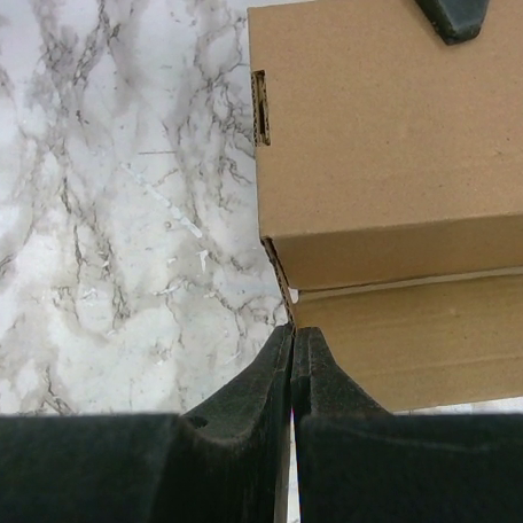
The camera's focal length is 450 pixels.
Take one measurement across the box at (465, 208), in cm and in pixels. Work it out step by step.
Real span ≈ 13.2 cm
Opposite edges: (465, 44), (465, 400)
Apparent span = 400 - 44 = 356 px
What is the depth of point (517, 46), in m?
0.155
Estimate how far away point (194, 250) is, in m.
0.380
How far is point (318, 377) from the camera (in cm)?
9.7
